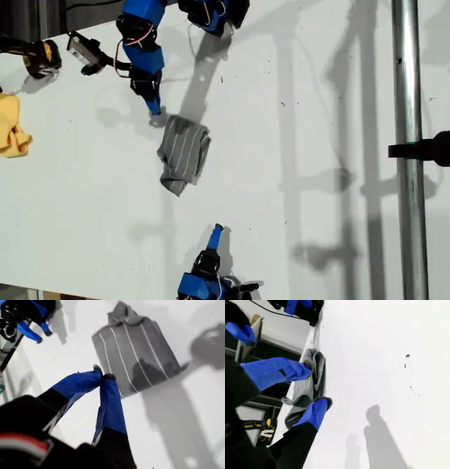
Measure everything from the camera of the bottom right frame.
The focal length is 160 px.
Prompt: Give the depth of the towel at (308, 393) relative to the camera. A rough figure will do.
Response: 29 cm

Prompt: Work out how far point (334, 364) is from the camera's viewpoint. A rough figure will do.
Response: 29 cm

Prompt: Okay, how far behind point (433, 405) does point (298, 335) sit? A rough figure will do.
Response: 141 cm

